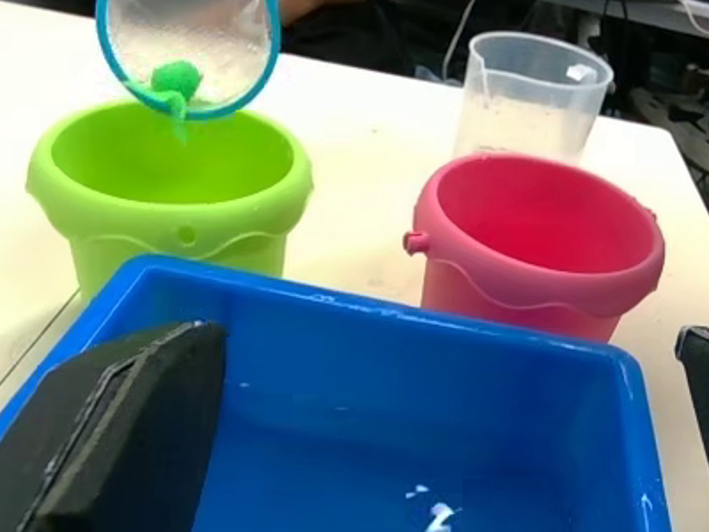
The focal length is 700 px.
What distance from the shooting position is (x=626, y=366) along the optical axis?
0.237m

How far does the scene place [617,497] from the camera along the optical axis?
20.6cm

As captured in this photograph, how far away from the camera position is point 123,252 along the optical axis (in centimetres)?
28.5

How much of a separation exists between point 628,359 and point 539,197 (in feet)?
0.425

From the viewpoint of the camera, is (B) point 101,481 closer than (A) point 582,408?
Yes

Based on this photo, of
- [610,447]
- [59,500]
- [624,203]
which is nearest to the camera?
[59,500]

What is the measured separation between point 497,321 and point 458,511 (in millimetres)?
76

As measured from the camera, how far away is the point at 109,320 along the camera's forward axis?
9.51 inches

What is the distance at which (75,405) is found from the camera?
68 mm

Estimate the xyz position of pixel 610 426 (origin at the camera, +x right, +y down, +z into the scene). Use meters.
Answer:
(0.088, 0.055, 0.228)

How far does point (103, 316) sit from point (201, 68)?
122 mm

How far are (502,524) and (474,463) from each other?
2.5cm

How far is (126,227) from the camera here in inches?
10.88

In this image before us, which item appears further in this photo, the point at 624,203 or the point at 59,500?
the point at 624,203

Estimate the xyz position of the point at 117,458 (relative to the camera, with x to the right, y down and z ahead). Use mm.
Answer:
(-21, 17, 63)

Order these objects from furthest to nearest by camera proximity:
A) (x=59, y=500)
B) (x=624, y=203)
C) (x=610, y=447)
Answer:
(x=624, y=203), (x=610, y=447), (x=59, y=500)

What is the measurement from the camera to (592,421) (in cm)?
24.3

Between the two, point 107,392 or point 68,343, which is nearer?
point 107,392

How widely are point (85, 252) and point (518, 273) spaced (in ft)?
0.569

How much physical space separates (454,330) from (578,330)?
61 mm

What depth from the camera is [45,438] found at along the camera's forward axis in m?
0.065

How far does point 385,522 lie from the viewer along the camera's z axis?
25.6cm

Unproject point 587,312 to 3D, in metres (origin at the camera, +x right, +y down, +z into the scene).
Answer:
(0.092, 0.018, 0.267)
